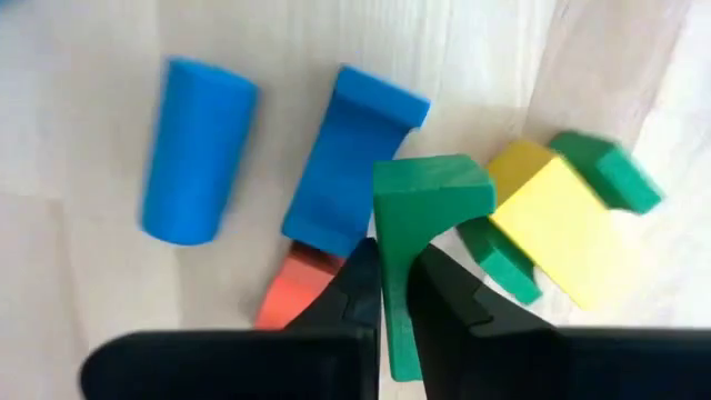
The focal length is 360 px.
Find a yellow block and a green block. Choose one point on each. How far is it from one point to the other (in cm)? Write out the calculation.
Yellow block: at (551, 216), depth ~ 12.2 cm
Green block: at (598, 157), depth ~ 11.6 cm
Gap in the image plane ~ 2.3 cm
Depth gap = 12.2 - 11.6 = 0.6 cm
Total distance = sqrt(gap in the image plane**2 + depth gap**2) = sqrt(2.3**2 + 0.6**2) = 2.4 cm
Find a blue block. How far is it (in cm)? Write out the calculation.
Pixel: (373, 112)
Edges: (316, 248), (387, 83)
Size in pixels = sqrt((387 - 316)**2 + (248 - 83)**2) = 180 px
True size ~ 6.0 cm
Depth = focal length * true size / size in pixels = 360 * 6.0 / 180 = 12.0 cm
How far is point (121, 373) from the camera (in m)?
0.036
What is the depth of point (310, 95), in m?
0.137
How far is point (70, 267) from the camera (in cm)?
16.2
